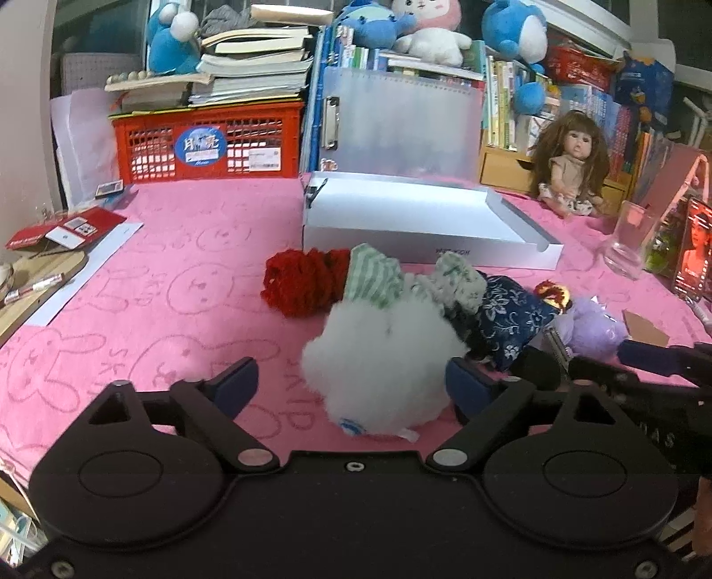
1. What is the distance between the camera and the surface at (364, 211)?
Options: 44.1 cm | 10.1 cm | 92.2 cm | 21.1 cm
44.1 cm
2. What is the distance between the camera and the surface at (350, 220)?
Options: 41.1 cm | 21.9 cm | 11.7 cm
41.1 cm
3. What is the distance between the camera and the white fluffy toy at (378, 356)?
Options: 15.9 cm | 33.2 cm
15.9 cm
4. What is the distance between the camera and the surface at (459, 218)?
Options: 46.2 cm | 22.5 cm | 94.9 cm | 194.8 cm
46.2 cm
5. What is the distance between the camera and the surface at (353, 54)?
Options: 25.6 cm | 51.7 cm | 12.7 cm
51.7 cm
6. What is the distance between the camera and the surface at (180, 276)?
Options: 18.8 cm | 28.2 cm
28.2 cm
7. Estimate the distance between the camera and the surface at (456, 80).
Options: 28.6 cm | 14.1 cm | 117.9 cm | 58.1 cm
58.1 cm
